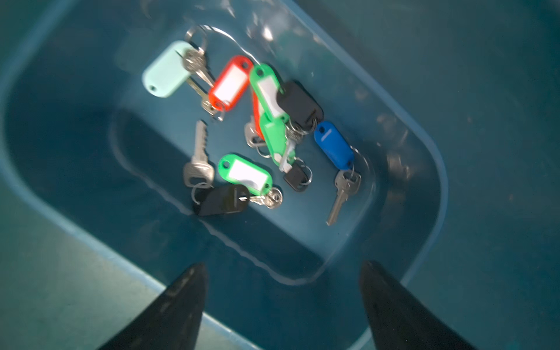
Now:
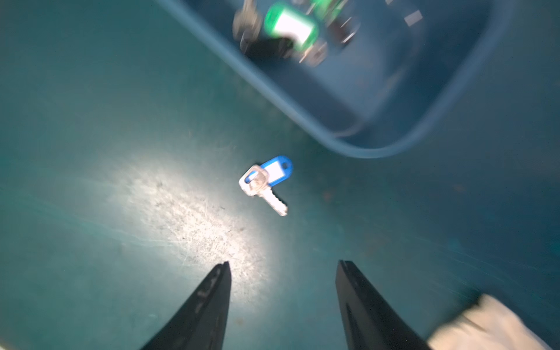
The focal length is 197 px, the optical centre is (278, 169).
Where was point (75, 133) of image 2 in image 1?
out of view
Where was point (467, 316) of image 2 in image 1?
out of view
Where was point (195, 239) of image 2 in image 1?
out of view
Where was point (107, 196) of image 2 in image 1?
out of view
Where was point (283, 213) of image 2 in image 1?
out of view
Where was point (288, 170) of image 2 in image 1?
hidden
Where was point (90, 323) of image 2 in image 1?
out of view
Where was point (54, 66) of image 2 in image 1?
out of view
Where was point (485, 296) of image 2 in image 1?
out of view
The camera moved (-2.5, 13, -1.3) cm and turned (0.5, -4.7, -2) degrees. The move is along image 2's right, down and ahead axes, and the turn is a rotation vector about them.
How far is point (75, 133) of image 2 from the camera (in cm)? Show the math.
In image 1: out of view, so can't triangulate
Depth by eye ≈ 18.4 cm
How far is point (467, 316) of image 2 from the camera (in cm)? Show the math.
In image 1: out of view, so can't triangulate
Depth by eye ≈ 20.9 cm
